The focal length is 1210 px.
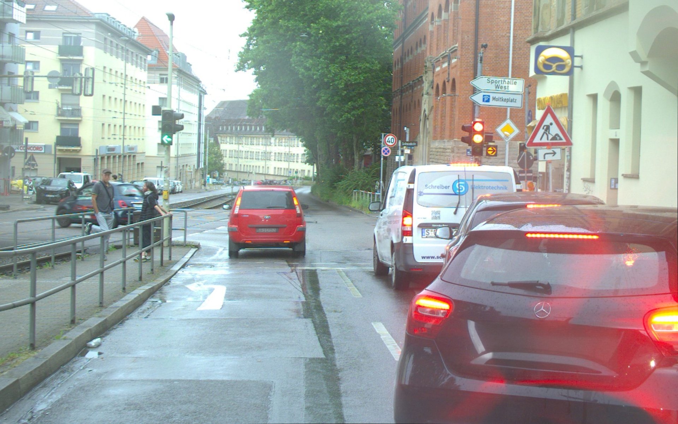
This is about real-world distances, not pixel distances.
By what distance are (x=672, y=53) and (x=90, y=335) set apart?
12709 millimetres

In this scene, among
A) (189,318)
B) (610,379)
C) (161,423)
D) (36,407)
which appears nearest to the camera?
(610,379)

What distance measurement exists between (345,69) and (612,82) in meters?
51.6

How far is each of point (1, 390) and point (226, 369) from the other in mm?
2388

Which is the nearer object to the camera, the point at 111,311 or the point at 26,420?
the point at 26,420

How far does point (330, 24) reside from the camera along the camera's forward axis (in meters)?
77.3

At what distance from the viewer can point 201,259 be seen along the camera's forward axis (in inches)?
972

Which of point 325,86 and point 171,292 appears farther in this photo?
point 325,86

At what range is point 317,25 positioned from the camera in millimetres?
79551

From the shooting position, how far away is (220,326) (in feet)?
42.5

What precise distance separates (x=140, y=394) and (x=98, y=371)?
1.20 meters

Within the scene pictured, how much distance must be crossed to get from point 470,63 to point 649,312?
163ft

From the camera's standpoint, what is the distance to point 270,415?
793 cm

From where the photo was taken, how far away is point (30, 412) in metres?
7.97

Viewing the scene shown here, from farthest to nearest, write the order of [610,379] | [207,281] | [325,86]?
[325,86]
[207,281]
[610,379]

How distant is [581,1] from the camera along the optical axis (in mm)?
29630

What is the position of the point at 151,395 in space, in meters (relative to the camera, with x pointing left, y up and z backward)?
(1.32, -1.33, -8.60)

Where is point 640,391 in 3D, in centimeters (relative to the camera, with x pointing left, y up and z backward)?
(-136, -82, -542)

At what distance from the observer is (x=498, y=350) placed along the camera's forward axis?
5590mm

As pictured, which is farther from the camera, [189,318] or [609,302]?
[189,318]

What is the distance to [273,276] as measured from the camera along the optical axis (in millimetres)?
20296

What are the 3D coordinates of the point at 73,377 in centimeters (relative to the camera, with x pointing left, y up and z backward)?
(211, -135, -970)

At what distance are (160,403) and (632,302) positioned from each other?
12.5ft
